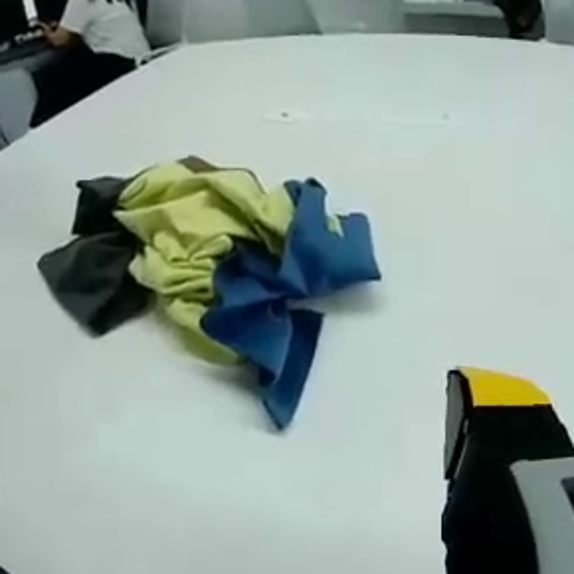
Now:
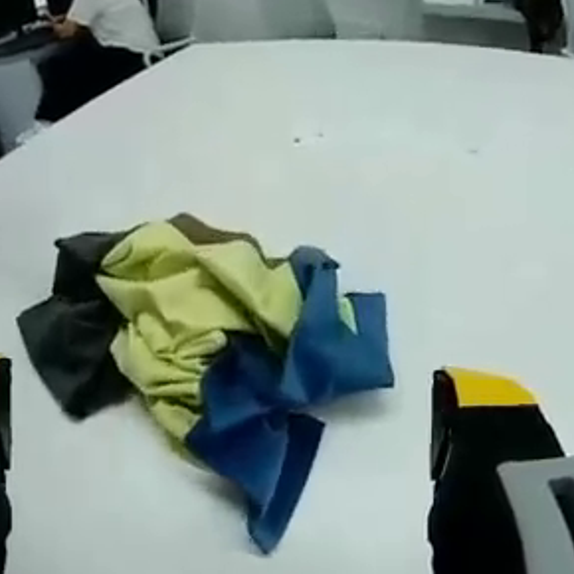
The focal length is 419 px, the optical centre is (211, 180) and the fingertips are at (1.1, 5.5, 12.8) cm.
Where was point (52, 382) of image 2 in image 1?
[74, 306]
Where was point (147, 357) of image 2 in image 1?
[163, 265]
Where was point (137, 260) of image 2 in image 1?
[151, 193]
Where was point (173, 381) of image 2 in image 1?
[188, 278]
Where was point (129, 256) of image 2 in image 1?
[144, 190]
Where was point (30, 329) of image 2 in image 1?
[52, 266]
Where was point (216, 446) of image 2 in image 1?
[229, 328]
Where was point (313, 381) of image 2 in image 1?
[310, 272]
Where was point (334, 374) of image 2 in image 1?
[327, 268]
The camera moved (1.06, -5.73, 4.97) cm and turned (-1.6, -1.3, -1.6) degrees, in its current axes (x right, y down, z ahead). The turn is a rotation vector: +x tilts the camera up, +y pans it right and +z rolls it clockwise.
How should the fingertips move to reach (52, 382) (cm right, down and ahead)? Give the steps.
In image 1: (74, 306)
Lens distortion: too large to triangulate
Depth: about 25.7 cm
Right of the camera: about -11.3 cm
Down from the camera: about 14.4 cm
Offset = (right, down, depth) - fingertips = (-11.3, 14.4, 25.7) - (1.1, 5.5, 12.8) = (-12.4, 8.9, 12.9) cm
If I closed now, would that point be between the fingertips? no
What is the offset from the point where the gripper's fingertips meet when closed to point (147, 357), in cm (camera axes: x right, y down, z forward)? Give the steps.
In image 1: (163, 265)
Lens distortion: too large to triangulate
Depth: about 23.5 cm
Right of the camera: about -3.9 cm
Down from the camera: about 10.7 cm
Offset = (right, down, depth) - fingertips = (-3.9, 10.7, 23.5) - (1.1, 5.5, 12.8) = (-5.0, 5.2, 10.7) cm
If I closed now, would that point be between the fingertips? no
